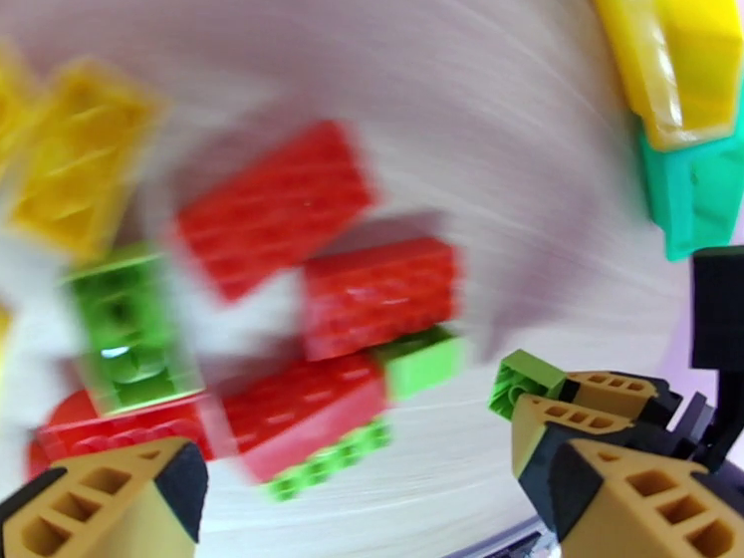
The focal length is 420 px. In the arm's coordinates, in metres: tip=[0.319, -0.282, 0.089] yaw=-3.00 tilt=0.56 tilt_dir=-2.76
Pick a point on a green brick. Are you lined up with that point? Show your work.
Green brick: at (419, 361)
Spot straight below the gripper: (269, 329)
Error right in the image: about 0.047 m
Error up in the image: about -0.011 m
Image right, in the arm's axes = (cos(yaw), sin(yaw)) = (cos(-3.00), sin(-3.00)) = (-0.990, -0.141)
Image up, in the arm's axes = (-sin(yaw), cos(yaw)) = (0.141, -0.990)
Move = error right * image right + error up * image up = 0.047 * (-0.990, -0.141) + (-0.011) * (0.141, -0.990) = (-0.048, 0.004) m
Goal = tip + move = (0.319, -0.282) + (-0.048, 0.004) = (0.271, -0.278) m
Length of the move = sqrt((-0.048)^2 + 0.004^2) = 0.048 m
Lined up (within 0.02 m)? 0.048 >= 0.02, so no
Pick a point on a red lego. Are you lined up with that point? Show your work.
Red lego: at (278, 209)
Spot straight below the gripper: (269, 329)
Error right in the image: about 0.000 m
Error up in the image: about 0.050 m
Image right, in the arm's axes = (cos(yaw), sin(yaw)) = (cos(-3.00), sin(-3.00)) = (-0.990, -0.141)
Image up, in the arm's axes = (-sin(yaw), cos(yaw)) = (0.141, -0.990)
Move = error right * image right + error up * image up = 0.000 * (-0.990, -0.141) + 0.050 * (0.141, -0.990) = (0.007, -0.050) m
Goal = tip + move = (0.319, -0.282) + (0.007, -0.050) = (0.326, -0.332) m
Length of the move = sqrt(0.007^2 + (-0.050)^2) = 0.050 m
Lined up (within 0.02 m)? 0.050 >= 0.02, so no
